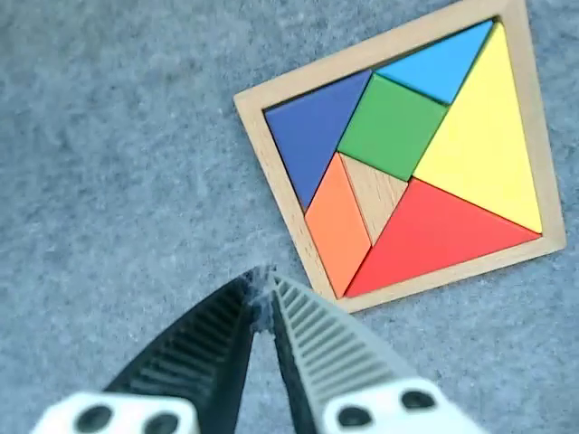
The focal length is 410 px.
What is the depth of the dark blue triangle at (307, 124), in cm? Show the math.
Physical span ≈ 3.2 cm
Opposite edges: (271, 107), (339, 140)
Apparent span = √((339 - 271)² + (140 - 107)²) = 76 px
Depth = focal length · physical span / apparent span = 410 · 3.2 / 76 = 17.3 cm
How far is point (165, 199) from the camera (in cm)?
19.6
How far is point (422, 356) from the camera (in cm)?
22.5
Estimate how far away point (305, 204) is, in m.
0.187
